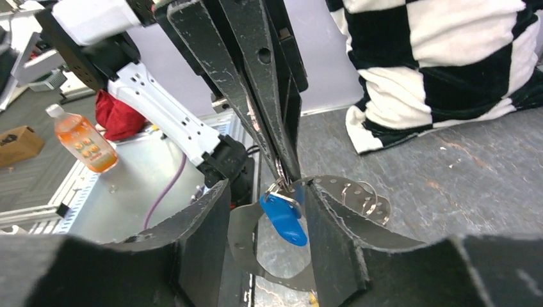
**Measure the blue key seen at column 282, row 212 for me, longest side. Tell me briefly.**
Around 0.040 m, longest side.

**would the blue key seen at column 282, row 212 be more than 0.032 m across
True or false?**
False

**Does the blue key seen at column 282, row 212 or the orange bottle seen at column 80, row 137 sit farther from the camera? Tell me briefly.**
That's the orange bottle.

